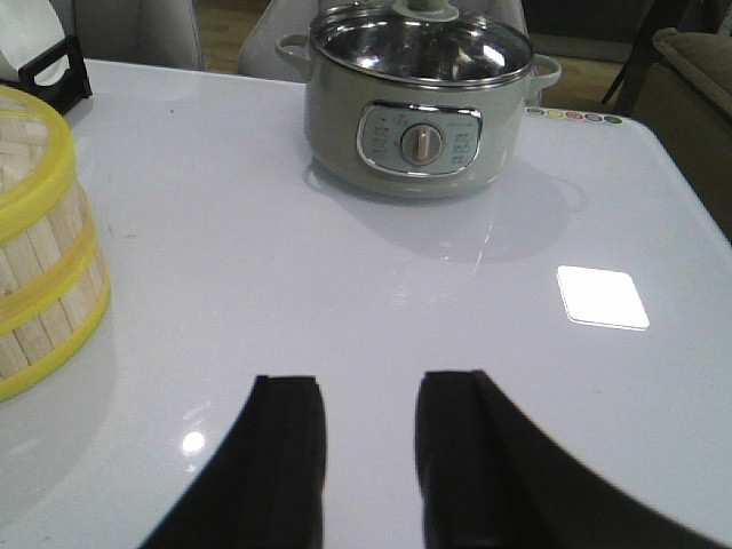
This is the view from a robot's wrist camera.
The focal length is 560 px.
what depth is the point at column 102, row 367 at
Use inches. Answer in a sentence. The z-distance from the camera to the point at column 102, row 367 is 16.4 in.
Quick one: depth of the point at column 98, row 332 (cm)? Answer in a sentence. In this image, the depth of the point at column 98, row 332 is roughly 44.2 cm.
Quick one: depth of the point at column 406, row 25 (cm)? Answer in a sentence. The depth of the point at column 406, row 25 is 58.1 cm.
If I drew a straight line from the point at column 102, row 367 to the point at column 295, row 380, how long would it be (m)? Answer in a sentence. The 3D distance between the point at column 102, row 367 and the point at column 295, row 380 comes to 0.357 m.
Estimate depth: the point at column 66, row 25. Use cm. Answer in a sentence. The point at column 66, row 25 sits 93.8 cm from the camera.
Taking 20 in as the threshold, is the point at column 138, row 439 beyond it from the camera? no
